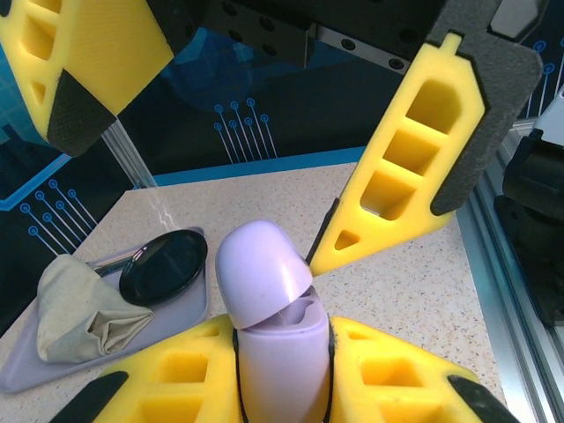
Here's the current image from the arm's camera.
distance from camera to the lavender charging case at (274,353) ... 68 millimeters.
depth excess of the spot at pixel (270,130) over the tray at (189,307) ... 247 millimeters.
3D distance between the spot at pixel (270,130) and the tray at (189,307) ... 408 millimeters.
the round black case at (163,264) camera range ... 554 millimeters.
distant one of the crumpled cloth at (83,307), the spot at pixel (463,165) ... The crumpled cloth at (83,307).
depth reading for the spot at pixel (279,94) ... 674 millimeters.
